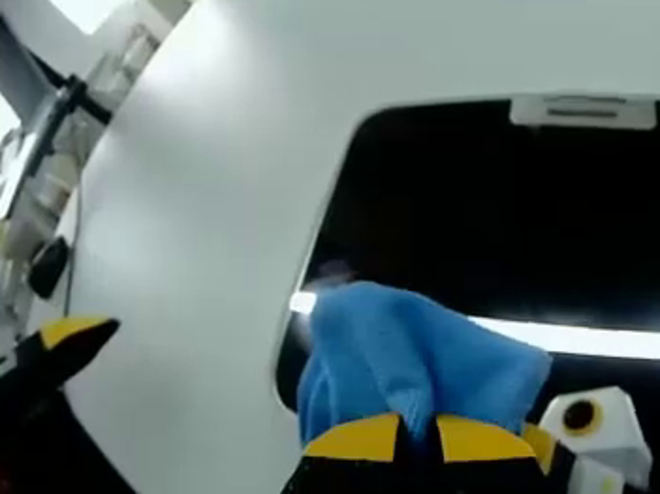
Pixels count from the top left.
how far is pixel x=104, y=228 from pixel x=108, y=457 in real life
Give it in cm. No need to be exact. Just about 25 cm.
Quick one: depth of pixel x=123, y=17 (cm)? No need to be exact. Maybe 361 cm.
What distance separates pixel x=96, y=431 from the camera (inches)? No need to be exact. I'd say 10 in.
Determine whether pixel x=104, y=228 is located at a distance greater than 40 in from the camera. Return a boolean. false
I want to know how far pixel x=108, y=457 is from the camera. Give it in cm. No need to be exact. 24 cm or so.
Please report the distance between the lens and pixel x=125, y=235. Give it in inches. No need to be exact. It's 14 in away.
